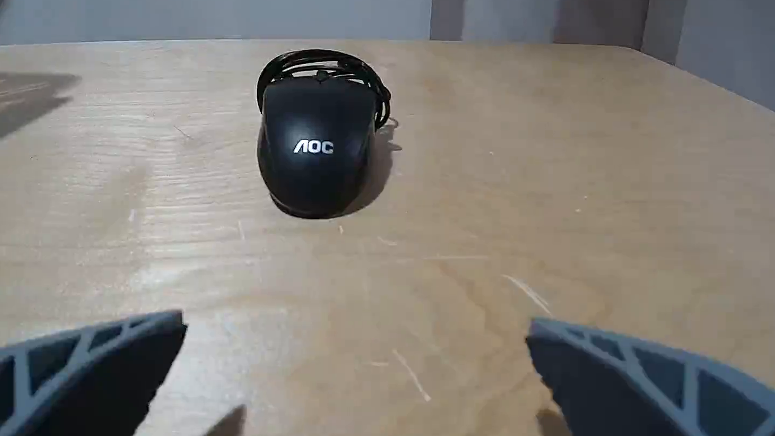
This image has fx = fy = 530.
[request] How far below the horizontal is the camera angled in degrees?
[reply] 30 degrees
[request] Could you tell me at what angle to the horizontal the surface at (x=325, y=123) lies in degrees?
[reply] 20 degrees
